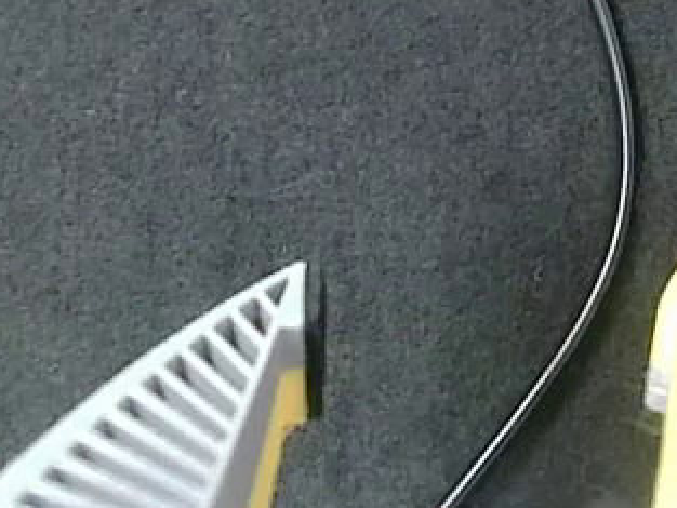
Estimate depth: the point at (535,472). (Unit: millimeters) 165
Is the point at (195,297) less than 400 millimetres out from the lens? yes
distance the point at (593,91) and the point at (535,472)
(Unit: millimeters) 66
